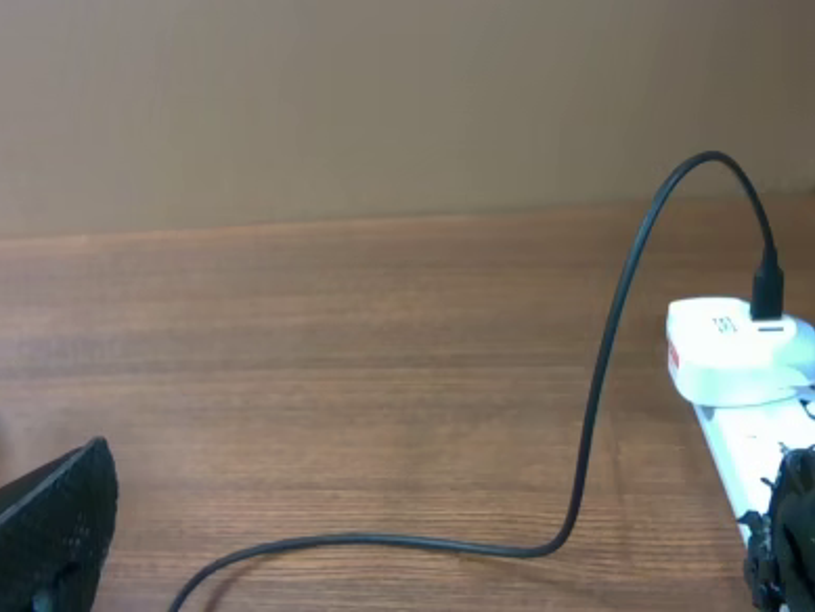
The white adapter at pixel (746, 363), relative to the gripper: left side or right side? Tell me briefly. right
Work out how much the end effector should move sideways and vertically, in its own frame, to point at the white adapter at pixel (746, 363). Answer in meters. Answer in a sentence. It's 0.143 meters to the right and 0.120 meters down in the gripper's frame.
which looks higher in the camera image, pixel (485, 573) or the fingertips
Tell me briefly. In the camera image, the fingertips appear higher than pixel (485, 573).
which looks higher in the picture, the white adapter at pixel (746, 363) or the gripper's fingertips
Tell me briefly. In the picture, the white adapter at pixel (746, 363) appears higher than the gripper's fingertips.
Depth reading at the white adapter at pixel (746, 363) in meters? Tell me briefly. Roughly 0.324 meters.
